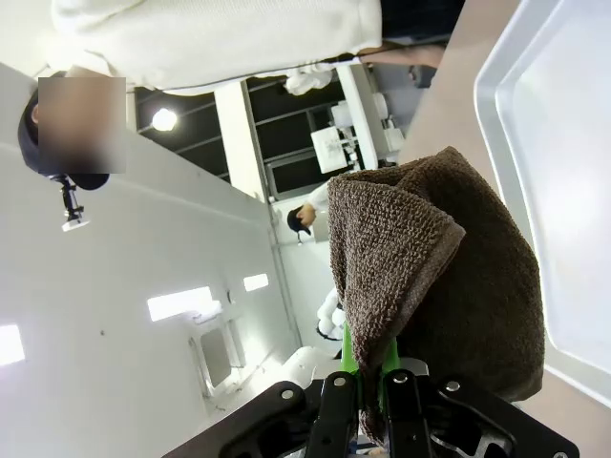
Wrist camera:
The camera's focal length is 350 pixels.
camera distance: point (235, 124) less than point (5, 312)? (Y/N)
N.

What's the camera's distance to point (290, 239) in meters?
Approx. 5.84 m.

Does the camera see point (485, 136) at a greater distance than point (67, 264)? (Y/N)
N.

